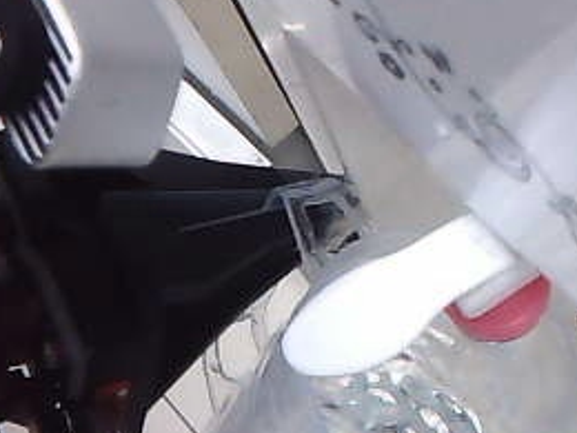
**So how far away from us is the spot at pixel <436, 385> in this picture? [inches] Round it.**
approx. 8 in

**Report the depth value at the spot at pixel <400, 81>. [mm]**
approx. 169 mm

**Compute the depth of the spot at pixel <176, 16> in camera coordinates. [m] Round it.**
approx. 0.43 m

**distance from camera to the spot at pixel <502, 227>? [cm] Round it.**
approx. 18 cm

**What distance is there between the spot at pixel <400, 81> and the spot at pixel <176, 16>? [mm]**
approx. 276 mm

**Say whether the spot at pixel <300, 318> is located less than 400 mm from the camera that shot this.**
yes

